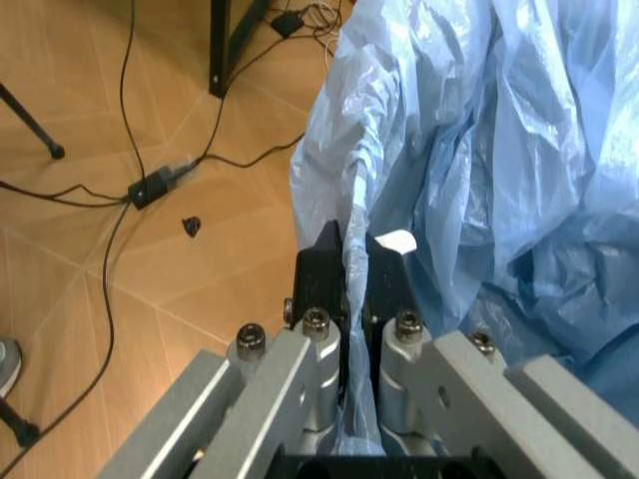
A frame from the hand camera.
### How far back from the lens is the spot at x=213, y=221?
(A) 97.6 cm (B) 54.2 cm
(A) 97.6 cm

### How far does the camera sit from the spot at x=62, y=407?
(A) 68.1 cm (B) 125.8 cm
(A) 68.1 cm

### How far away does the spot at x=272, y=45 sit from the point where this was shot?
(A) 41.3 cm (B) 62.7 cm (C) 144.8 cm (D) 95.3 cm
(C) 144.8 cm

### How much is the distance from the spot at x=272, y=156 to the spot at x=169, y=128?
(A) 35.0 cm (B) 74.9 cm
(A) 35.0 cm

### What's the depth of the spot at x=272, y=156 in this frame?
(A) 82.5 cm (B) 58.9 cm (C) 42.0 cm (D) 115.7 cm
(D) 115.7 cm

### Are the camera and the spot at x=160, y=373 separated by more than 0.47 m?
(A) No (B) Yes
(B) Yes

